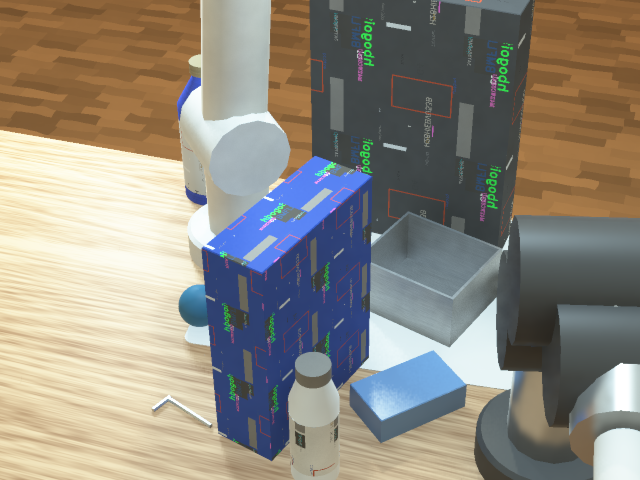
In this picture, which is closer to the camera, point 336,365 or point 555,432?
point 555,432

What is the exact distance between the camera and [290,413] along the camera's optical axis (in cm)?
98.5

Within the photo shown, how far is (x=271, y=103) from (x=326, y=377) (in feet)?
7.095

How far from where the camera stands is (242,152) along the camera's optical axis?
1.163 meters

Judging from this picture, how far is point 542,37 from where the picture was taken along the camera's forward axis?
334.0 cm

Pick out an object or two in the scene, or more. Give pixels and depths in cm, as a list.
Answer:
- ball (194, 306): 116.3 cm
- box (288, 297): 96.7 cm

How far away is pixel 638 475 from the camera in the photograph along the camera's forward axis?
0.757m

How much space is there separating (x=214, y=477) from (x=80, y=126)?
2079mm

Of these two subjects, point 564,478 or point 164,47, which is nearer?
point 564,478

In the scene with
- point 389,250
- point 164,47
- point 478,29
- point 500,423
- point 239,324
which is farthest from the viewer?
point 164,47

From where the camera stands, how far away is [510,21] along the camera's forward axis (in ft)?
3.609

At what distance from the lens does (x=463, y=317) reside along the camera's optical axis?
3.820 feet

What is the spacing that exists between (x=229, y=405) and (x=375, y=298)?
0.730ft

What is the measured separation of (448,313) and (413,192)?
17.3 centimetres

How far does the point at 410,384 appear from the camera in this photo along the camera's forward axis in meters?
1.080

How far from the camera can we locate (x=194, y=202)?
4.481 feet

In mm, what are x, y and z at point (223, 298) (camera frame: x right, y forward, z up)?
(-79, 961, -48)

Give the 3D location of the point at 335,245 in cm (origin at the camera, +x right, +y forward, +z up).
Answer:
(1.3, 100.7, -0.5)
